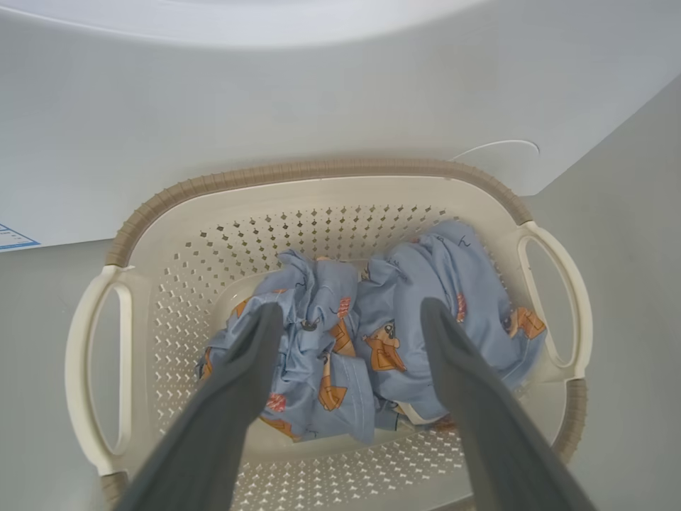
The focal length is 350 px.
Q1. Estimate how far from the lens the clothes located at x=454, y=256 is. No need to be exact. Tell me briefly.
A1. From where the picture was taken, the clothes located at x=454, y=256 is about 26 cm away.

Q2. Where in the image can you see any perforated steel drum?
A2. I don't see any perforated steel drum in this image.

